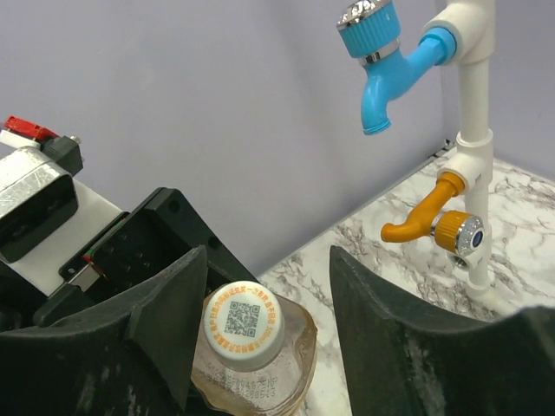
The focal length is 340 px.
<question>Estimate the width of the white cap at (244, 324): is it above 1.3cm?
(1) No
(2) Yes</question>
<answer>(2) Yes</answer>
<question>In camera-relative terms, what left/right, up/down and forward/back movement carries the white cap at (244, 324) to the position of the bottle at (255, 353)?</question>
<answer>0.4cm right, 0.9cm down, 0.4cm back</answer>
